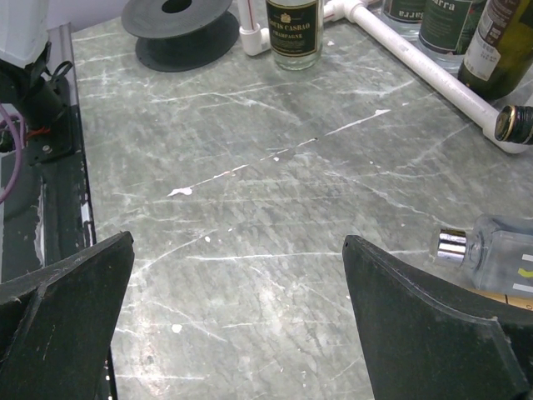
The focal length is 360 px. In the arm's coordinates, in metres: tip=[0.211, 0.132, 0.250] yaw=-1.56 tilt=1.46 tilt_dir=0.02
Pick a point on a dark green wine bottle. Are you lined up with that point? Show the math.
Dark green wine bottle: at (519, 22)
Spot straight below the gripper: (279, 357)
Offset right in the image ≈ 0.282 m
Offset up in the image ≈ 0.304 m
Image right, in the arm's axes = (cos(yaw), sin(yaw)) = (cos(-1.56), sin(-1.56)) = (0.011, -1.000)
Image up, in the arm's axes = (-sin(yaw), cos(yaw)) = (1.000, 0.011)
Move = offset right * image right + offset up * image up = 0.282 * (0.011, -1.000) + 0.304 * (1.000, 0.011) = (0.307, -0.279) m
Goal = tip + move = (0.211, 0.132) + (0.307, -0.279) = (0.518, -0.147) m
Length of the move = sqrt(0.307^2 + (-0.279)^2) = 0.415 m
Lined up (within 0.02 m)? 0.415 >= 0.02, so no
